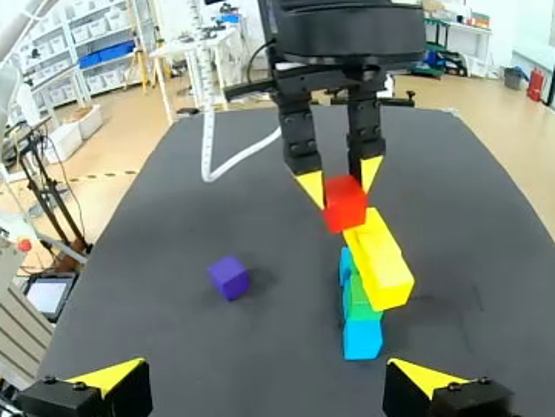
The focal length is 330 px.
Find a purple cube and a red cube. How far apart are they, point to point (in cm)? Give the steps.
Purple cube: pixel (229, 276), depth ≈ 32.9 cm
Red cube: pixel (346, 200), depth ≈ 24.2 cm
Gap in the image plane ≈ 12.0 cm
Depth gap = 32.9 - 24.2 = 8.7 cm
Straight-line distance = √(gap in the image plane² + depth gap²) = √(12.0² + 8.7²) = 14.8 cm
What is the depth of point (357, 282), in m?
0.275
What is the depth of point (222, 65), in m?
2.364
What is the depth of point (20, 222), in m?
0.463
